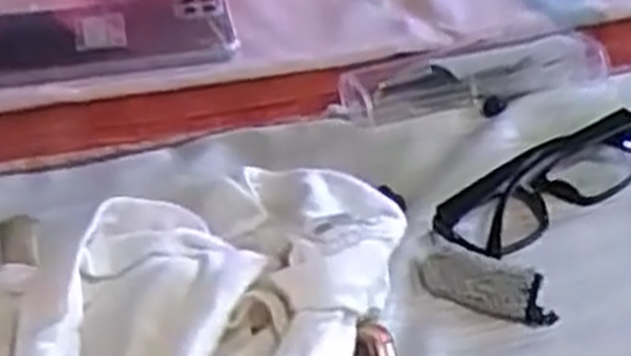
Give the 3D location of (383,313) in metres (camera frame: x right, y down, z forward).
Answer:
(0.031, 0.061, 0.452)

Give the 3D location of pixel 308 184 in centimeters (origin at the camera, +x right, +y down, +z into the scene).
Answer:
(-0.3, 0.3, 49.3)

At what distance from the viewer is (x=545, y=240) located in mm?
499

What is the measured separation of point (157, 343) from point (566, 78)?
1.023 feet

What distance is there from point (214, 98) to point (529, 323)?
0.970ft

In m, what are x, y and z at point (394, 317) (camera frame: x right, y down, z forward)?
(0.036, 0.064, 0.453)

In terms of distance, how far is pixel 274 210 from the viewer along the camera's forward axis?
48.6 centimetres

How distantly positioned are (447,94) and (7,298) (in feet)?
0.900

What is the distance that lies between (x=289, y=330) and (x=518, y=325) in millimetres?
117

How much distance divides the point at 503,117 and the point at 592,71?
76 millimetres

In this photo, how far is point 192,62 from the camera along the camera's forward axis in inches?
27.25

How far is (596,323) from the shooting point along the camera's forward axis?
453mm

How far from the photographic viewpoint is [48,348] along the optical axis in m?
0.407

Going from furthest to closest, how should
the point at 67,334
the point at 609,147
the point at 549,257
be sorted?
the point at 609,147, the point at 549,257, the point at 67,334

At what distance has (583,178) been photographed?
1.752 feet

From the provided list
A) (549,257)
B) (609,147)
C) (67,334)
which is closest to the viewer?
(67,334)

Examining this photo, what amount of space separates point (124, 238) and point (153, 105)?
23.3 centimetres

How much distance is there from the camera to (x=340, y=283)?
0.410 metres

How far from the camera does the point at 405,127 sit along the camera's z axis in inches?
22.29

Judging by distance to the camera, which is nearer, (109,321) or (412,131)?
(109,321)

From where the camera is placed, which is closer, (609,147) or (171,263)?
(171,263)

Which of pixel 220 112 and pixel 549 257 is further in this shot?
pixel 220 112

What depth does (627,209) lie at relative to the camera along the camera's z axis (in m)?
0.520
